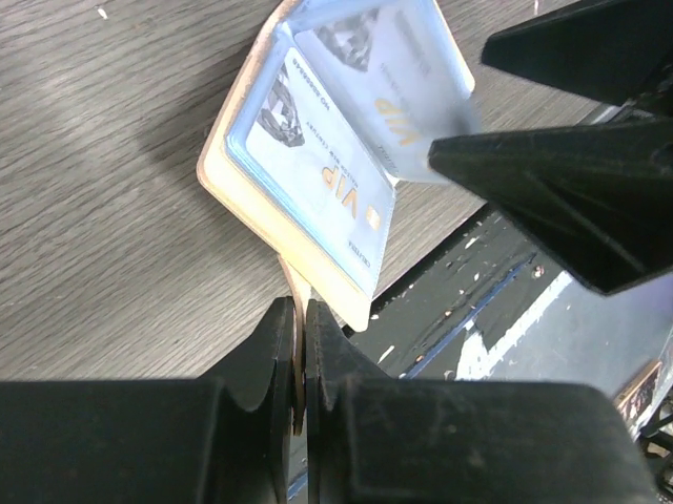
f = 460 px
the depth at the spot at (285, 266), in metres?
About 0.17 m.
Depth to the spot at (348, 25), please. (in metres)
Looks like 0.17 m.
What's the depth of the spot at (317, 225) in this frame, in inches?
I'd estimate 7 in.
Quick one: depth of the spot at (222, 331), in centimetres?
The camera is 20 cm from the spot at (222, 331).
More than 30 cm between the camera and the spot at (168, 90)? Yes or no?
no
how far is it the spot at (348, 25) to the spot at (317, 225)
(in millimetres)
That's roughly 74 mm.
